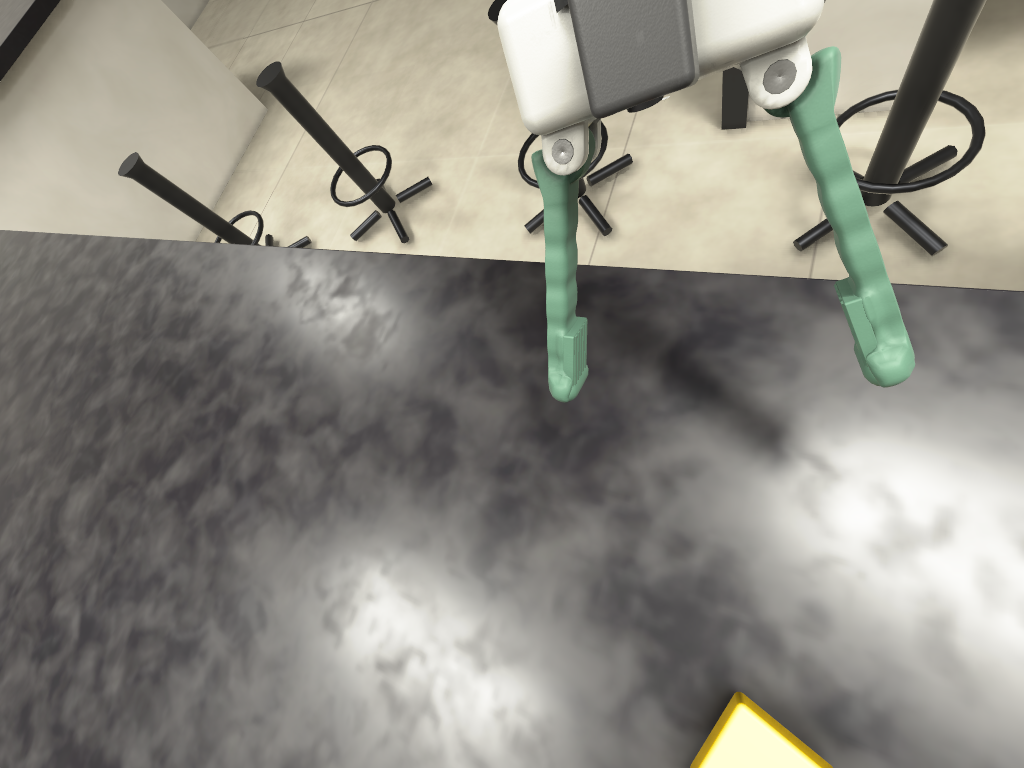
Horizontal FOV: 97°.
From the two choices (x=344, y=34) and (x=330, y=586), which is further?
(x=344, y=34)

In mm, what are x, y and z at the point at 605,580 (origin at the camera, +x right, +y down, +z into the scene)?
(60, 127, 293)

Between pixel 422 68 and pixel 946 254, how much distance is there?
221.3 cm

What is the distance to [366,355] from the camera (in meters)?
0.445

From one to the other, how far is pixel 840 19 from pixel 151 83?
110.47 inches

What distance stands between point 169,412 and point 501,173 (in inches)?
59.34

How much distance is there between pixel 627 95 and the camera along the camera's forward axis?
0.139 meters

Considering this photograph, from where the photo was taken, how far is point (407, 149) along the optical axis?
2017mm

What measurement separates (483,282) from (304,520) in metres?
0.268

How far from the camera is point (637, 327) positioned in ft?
1.134

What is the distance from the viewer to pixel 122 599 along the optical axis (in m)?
0.458

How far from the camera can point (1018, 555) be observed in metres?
0.225

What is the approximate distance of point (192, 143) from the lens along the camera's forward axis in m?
2.371

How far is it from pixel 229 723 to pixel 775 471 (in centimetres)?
45.2

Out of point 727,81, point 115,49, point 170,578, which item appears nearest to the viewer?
point 170,578

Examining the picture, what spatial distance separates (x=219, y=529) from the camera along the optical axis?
440 millimetres

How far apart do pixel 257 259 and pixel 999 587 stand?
71.5 cm

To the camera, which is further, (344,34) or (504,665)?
(344,34)

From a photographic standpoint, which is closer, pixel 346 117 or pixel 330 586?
pixel 330 586

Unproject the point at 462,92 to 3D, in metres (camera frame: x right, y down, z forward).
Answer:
(-0.219, -1.291, 2.007)

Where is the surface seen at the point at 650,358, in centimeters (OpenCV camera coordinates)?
(10.2, -1.9, 33.3)

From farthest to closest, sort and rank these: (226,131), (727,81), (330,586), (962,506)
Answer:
(226,131)
(727,81)
(330,586)
(962,506)

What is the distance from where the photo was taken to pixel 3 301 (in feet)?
2.820
